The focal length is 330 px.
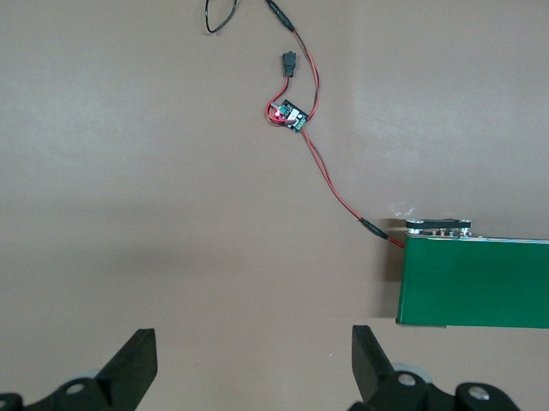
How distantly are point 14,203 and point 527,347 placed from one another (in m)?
0.988

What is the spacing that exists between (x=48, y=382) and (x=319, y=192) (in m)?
0.624

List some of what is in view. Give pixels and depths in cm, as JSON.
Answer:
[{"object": "belt", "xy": [476, 282], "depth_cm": 54.5}]

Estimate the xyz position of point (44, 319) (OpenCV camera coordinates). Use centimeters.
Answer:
(-43.0, 20.4, 60.8)

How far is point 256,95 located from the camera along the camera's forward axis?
55.9 cm

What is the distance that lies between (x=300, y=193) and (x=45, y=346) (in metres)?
0.554

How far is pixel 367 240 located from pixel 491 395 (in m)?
0.518

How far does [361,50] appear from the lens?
552 millimetres

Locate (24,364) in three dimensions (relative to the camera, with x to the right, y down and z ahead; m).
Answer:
(-0.473, 0.291, 0.619)

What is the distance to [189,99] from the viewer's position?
0.557m

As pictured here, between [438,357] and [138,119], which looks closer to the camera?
[138,119]

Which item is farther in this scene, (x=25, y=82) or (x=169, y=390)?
(x=169, y=390)

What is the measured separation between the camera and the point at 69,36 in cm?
53.6

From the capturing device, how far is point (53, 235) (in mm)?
585

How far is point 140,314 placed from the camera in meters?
0.612

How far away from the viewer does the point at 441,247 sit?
53.7 centimetres

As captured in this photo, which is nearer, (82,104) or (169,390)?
(82,104)

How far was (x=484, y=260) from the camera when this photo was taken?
21.27 inches
